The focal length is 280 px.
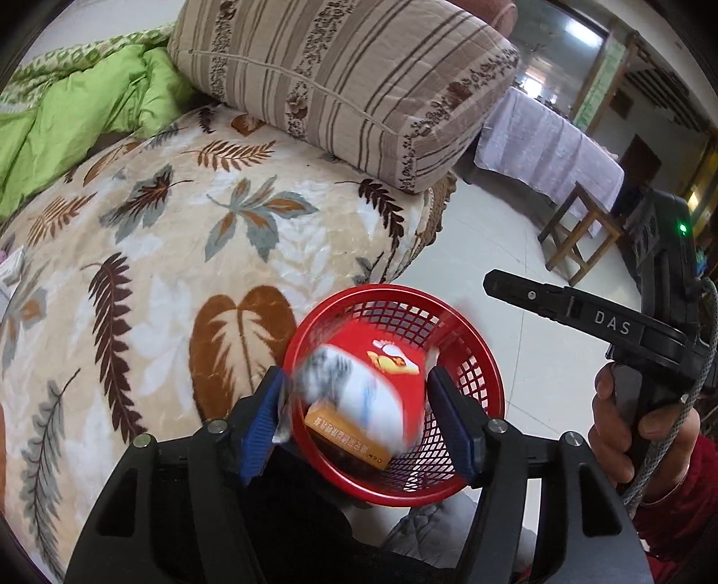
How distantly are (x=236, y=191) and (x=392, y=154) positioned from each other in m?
0.224

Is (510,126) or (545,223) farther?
(545,223)

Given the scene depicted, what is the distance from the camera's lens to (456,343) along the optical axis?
286mm

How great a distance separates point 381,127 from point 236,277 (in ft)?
0.911

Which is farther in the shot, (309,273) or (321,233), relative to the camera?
(321,233)

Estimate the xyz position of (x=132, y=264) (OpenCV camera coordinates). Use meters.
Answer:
(-0.240, -0.037, 0.220)

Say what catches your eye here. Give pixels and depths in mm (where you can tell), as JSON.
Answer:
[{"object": "striped cushion", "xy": [341, 81], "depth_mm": 323}, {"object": "red mesh basket", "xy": [476, 360]}]

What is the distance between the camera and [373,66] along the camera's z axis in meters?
0.286

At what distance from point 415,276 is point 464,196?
2.808 ft

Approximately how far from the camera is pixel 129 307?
7.52 inches

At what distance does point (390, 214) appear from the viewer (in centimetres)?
39.0

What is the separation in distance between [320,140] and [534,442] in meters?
0.507

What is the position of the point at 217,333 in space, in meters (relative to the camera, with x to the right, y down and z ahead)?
(-0.118, 0.028, 0.210)

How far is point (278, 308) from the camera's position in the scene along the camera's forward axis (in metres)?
0.248

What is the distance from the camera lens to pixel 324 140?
0.421m

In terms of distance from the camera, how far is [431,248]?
105.2 centimetres

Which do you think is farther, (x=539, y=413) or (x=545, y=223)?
(x=545, y=223)

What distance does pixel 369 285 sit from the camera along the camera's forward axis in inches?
10.74
